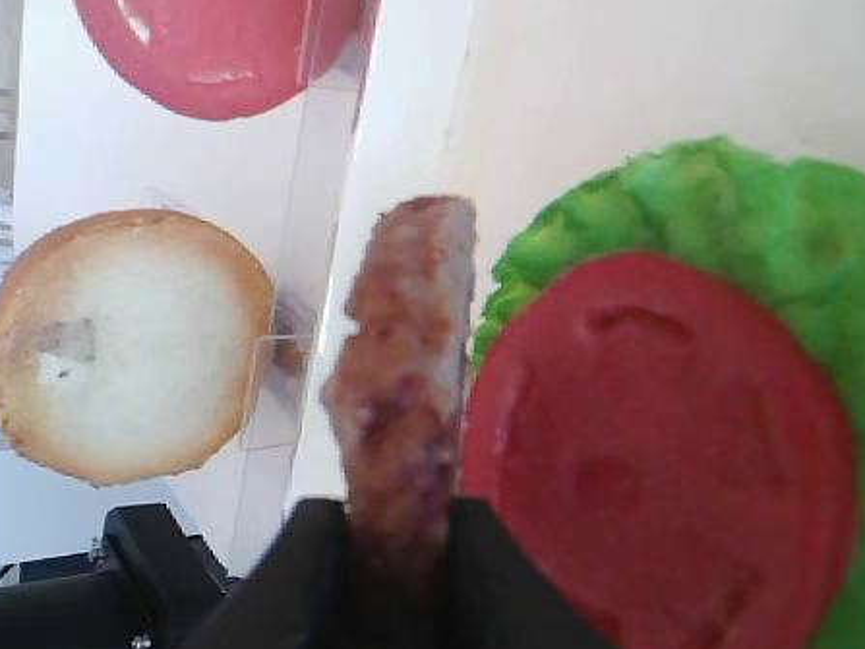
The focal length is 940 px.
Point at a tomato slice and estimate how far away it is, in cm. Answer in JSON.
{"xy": [655, 475], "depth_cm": 16.4}
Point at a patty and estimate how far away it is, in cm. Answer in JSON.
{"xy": [401, 380], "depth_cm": 10.8}
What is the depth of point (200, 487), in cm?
41.7
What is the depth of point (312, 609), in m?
0.090
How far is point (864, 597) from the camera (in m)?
0.142
